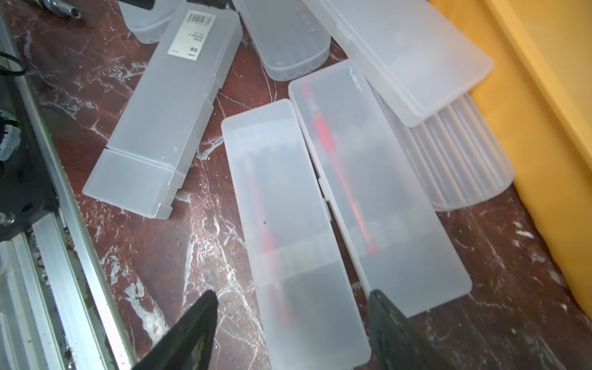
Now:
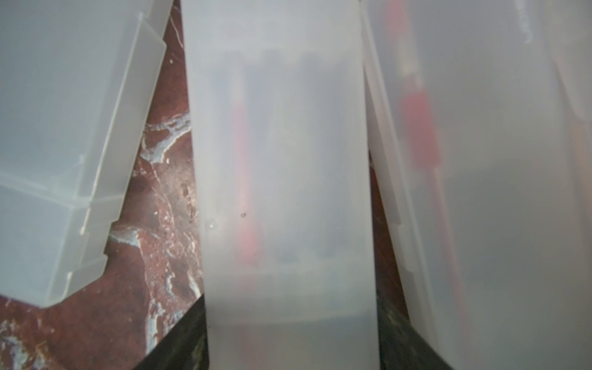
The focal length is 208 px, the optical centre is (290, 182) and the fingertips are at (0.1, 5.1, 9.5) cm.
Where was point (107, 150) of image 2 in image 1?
[185, 148]
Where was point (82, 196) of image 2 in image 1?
[172, 166]
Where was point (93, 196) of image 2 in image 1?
[176, 168]
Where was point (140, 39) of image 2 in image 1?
[204, 104]
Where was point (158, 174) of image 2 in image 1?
[203, 165]
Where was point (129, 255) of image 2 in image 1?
[183, 207]
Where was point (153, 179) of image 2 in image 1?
[200, 167]
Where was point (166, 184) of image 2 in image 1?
[207, 169]
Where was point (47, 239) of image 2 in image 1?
[154, 185]
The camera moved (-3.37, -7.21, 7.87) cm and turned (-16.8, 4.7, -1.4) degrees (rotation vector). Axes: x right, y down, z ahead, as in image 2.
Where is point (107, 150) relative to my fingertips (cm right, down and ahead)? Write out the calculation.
In image 1: (185, 148)
Lens distortion: small
Without the rotation = (185, 148) rotated by (16.8, -4.7, 1.4) degrees = (152, 73)
Shift in y = 73 - 150 = -77 px
Pixels from centre = 73 - 182 = -109 px
Depth = (focal length * move down - pixels from centre * move ahead) / shift = (208 * (-7.21) - (-109) * 7.87) / (-77) = (-1499.68 - (-857.83)) / (-77) = -641.85 / (-77) = 8.3 cm
Right of the camera = (x - centre x) * depth / focal length = (107 - 290) * 8.3 / 208 = -7.3 cm
Down from the camera = (y - centre y) * depth / focal length = (150 - 182) * 8.3 / 208 = -1.3 cm
Offset = (right, down, depth) - fingertips = (-7.3, -1.3, 8.3) - (0.1, 5.1, 9.5) = (-7.4, -6.4, -1.2) cm
Between the fingers? no
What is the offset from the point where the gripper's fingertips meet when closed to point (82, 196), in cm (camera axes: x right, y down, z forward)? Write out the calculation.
In image 1: (172, 166)
Lens distortion: small
Without the rotation = (172, 166) rotated by (16.8, -4.7, 1.4) degrees = (139, 95)
Shift in y = 95 - 196 = -101 px
Pixels from centre = 95 - 182 = -87 px
Depth = (focal length * move down - pixels from centre * move ahead) / shift = (208 * (-7.21) - (-87) * 7.87) / (-101) = (-1499.68 - (-684.69)) / (-101) = -814.99 / (-101) = 8.1 cm
Right of the camera = (x - centre x) * depth / focal length = (82 - 290) * 8.1 / 208 = -8.1 cm
Down from the camera = (y - centre y) * depth / focal length = (196 - 182) * 8.1 / 208 = 0.5 cm
Offset = (right, down, depth) - fingertips = (-8.1, 0.5, 8.1) - (0.1, 5.1, 9.5) = (-8.2, -4.6, -1.4) cm
Between the fingers? no
